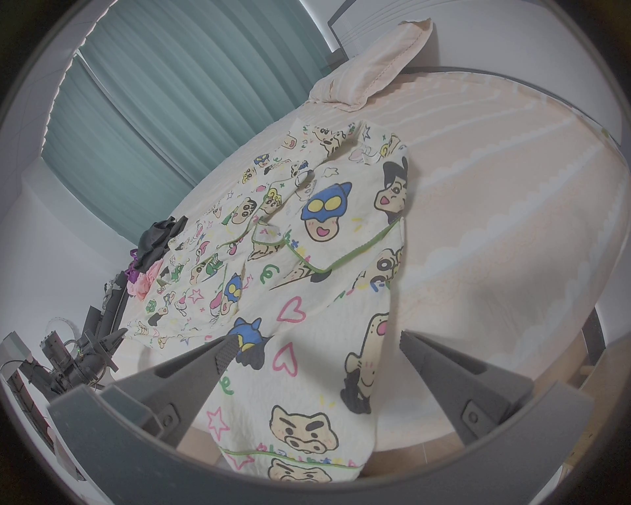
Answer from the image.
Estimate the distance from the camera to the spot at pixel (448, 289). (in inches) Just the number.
3.5

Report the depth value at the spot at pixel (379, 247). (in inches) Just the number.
4.9

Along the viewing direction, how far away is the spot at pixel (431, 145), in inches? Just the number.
6.4

